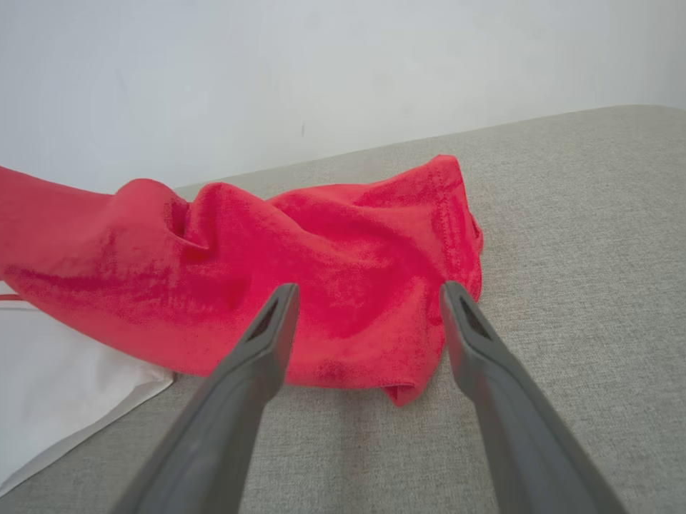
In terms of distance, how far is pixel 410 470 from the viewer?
0.139m

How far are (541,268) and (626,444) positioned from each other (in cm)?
10.4

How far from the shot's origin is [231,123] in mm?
647

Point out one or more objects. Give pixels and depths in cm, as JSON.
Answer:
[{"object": "red garment", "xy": [324, 265], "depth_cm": 19.8}]

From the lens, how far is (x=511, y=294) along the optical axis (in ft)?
0.624

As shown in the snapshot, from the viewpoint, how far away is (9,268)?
199mm

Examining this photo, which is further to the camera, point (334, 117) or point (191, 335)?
point (334, 117)

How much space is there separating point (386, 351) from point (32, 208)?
0.226m

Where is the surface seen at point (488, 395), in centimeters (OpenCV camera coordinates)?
(3.2, 3.0, 7.1)

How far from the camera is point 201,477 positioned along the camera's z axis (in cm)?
5.9

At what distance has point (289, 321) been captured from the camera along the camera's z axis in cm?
10.2

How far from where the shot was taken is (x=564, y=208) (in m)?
0.237

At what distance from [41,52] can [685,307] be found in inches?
34.36

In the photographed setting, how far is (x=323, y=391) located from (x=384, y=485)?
54 millimetres

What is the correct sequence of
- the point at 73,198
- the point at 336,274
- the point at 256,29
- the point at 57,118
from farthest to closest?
the point at 57,118, the point at 256,29, the point at 73,198, the point at 336,274

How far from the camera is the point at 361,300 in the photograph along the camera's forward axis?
19.2cm

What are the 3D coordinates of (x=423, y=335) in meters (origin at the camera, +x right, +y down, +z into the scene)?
(0.040, 0.040, 0.171)

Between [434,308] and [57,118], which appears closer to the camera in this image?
[434,308]
